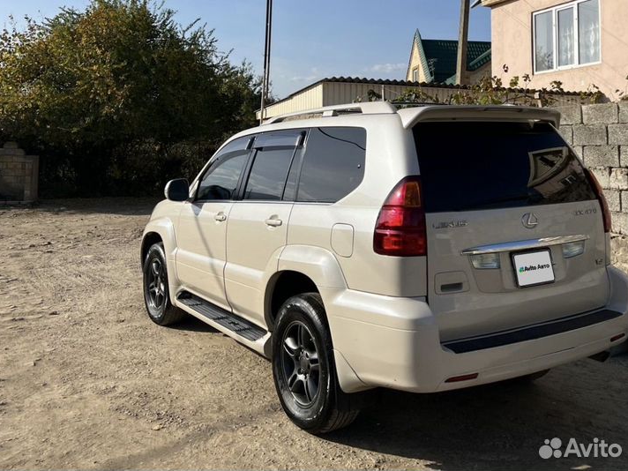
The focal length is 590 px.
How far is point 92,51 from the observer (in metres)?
16.2

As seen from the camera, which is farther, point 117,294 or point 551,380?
point 117,294

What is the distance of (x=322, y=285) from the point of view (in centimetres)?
325

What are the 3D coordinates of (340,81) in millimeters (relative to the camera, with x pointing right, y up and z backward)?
(545, 3226, -12265)

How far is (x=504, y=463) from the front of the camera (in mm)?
3176

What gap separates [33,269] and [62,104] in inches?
359

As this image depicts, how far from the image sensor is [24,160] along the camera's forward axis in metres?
16.5

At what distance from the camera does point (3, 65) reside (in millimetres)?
16763

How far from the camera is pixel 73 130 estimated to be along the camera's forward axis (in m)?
16.0

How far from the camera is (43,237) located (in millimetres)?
11508

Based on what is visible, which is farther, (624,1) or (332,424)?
(624,1)

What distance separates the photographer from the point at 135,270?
8504mm

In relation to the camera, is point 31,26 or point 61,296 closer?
point 61,296

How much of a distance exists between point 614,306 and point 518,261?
0.87m

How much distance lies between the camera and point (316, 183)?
11.8 ft

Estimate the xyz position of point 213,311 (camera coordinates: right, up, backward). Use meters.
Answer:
(-0.81, -0.62, -4.73)

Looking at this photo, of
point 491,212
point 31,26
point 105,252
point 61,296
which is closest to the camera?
point 491,212

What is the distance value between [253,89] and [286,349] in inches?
855

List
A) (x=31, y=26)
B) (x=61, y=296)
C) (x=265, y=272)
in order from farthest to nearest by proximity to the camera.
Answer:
(x=31, y=26)
(x=61, y=296)
(x=265, y=272)

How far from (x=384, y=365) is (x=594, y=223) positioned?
161 centimetres

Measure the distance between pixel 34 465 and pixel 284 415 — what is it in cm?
146

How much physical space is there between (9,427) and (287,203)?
2.21 m

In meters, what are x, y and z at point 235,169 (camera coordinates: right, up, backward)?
(-0.62, 0.52, -4.66)
